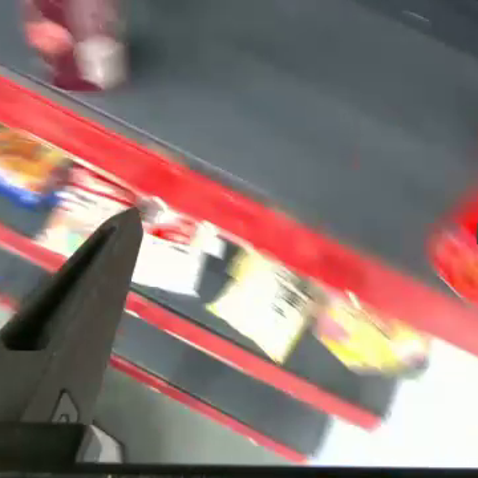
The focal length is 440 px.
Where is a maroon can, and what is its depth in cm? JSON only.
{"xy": [76, 27], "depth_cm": 28.6}
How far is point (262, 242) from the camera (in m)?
0.340
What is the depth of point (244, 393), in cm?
106.5
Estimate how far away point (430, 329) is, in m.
0.340
